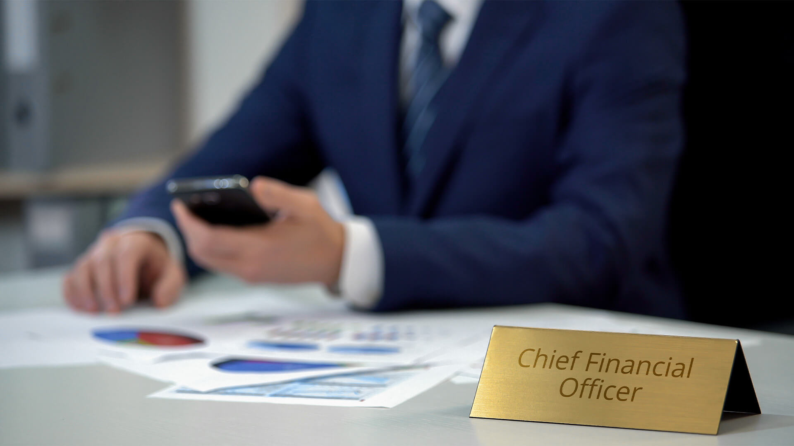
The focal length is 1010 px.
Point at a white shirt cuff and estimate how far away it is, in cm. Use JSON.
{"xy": [361, 263], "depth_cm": 105.7}
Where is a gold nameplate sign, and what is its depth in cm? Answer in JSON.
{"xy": [612, 380], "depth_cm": 67.4}
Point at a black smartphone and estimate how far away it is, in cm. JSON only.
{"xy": [219, 199], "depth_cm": 97.5}
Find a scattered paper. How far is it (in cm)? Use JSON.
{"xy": [330, 390], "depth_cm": 75.4}
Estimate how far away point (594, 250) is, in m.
1.144
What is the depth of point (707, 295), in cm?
108.6
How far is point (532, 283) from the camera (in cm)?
110.1
